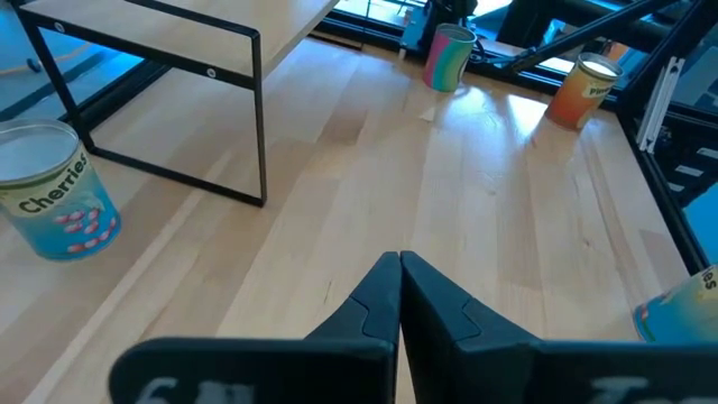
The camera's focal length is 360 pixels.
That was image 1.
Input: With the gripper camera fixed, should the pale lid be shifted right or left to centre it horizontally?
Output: right
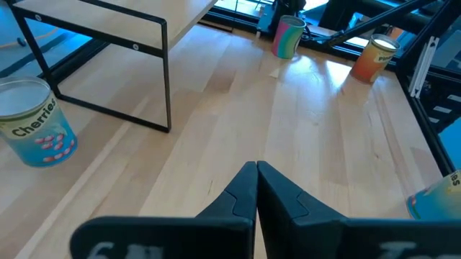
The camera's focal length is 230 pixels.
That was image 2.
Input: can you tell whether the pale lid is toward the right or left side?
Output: left
